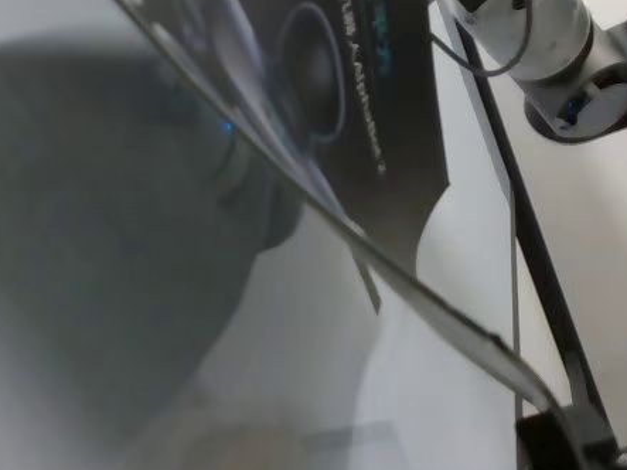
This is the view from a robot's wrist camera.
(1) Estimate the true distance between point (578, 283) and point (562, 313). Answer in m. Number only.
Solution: 0.08
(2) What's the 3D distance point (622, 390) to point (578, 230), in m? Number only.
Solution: 0.34
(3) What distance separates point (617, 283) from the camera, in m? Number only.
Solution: 1.53
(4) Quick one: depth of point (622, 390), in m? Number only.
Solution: 1.60
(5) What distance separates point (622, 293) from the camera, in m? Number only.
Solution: 1.54
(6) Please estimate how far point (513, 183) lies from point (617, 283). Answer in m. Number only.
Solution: 0.32
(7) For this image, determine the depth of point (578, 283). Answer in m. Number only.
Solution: 1.54
